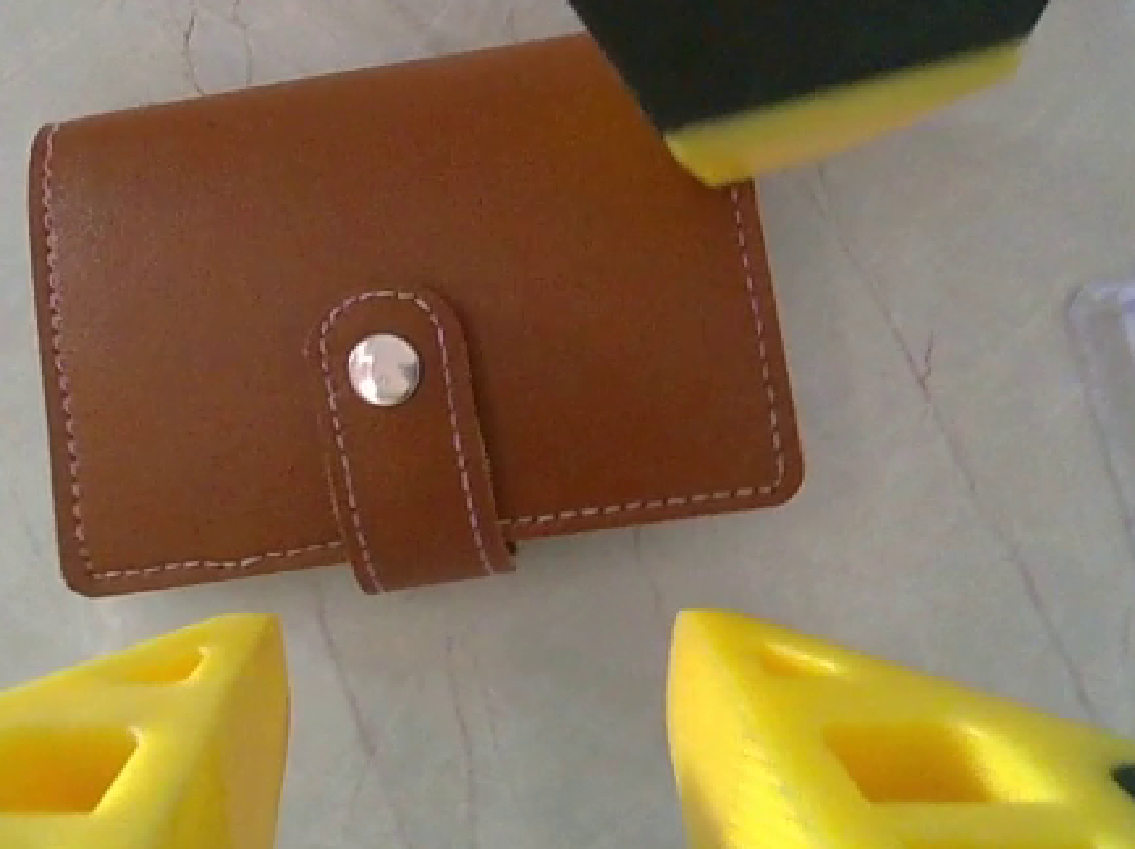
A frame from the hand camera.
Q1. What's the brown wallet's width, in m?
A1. 0.103 m

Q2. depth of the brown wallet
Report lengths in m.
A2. 0.142 m

